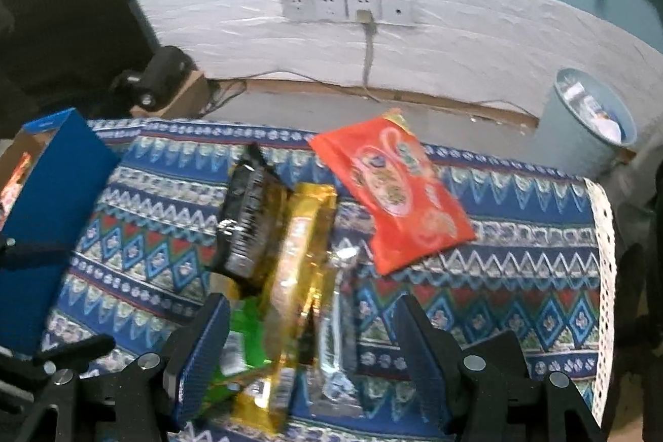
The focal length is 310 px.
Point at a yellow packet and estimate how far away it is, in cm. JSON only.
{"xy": [288, 298], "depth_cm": 23.9}
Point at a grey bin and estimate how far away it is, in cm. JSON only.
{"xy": [565, 142], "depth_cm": 48.8}
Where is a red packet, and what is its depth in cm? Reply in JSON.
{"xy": [381, 163], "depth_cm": 26.8}
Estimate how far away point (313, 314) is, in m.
0.254
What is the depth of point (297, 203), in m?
0.281
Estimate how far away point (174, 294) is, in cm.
29.0
